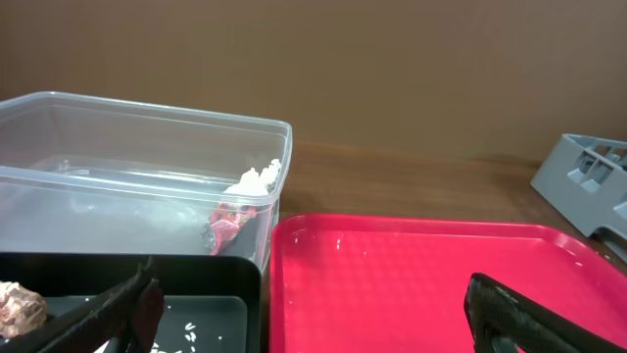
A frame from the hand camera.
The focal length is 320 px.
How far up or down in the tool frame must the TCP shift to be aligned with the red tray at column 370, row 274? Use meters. 0.167 meters down
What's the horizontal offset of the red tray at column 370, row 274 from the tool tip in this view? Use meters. 0.061 meters right
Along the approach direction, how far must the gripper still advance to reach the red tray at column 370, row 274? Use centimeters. 18.6 centimeters
